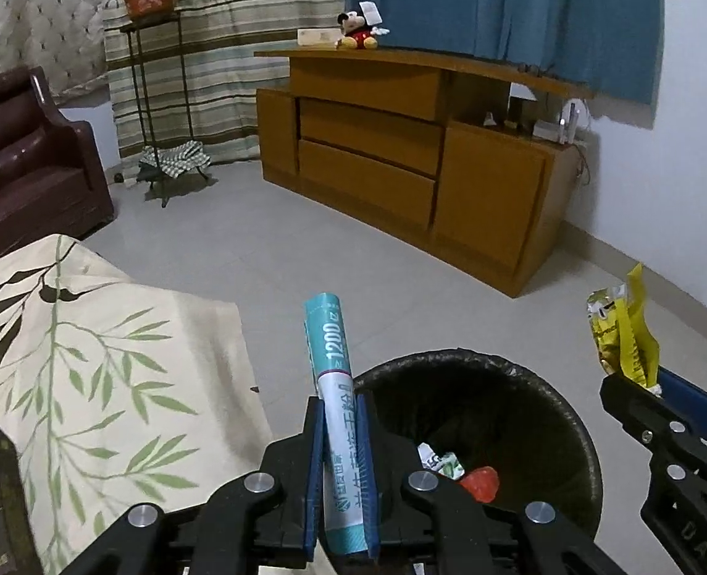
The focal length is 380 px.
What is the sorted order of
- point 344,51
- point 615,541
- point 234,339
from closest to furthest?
point 234,339 < point 615,541 < point 344,51

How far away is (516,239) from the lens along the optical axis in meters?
1.067

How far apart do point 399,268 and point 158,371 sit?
1149 mm

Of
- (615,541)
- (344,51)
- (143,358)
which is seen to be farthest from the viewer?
(344,51)

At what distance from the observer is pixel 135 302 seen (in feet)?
0.747

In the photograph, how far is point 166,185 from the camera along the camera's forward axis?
73.09 inches

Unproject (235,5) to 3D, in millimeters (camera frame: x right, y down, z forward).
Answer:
(-598, -1506, 1528)

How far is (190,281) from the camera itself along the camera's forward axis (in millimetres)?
1233

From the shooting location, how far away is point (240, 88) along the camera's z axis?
182.6cm

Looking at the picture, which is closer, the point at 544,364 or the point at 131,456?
the point at 131,456

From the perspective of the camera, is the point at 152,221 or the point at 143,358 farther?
the point at 152,221

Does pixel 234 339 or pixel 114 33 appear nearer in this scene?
pixel 234 339

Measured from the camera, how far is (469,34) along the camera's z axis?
1.261 m

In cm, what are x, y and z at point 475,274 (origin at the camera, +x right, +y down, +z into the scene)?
(41.6, -4.7, 124.8)

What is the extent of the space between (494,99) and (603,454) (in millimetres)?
1134

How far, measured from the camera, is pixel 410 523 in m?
0.066

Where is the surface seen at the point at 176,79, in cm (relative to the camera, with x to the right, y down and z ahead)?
(-90.5, -110.9, 161.6)

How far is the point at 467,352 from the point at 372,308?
79.2 cm

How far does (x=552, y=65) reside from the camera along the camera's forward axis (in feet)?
3.587

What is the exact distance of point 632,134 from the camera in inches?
41.57

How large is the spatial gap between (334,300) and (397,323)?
3.142ft

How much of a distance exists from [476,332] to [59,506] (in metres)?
1.066

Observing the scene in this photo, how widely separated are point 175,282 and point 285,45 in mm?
1399
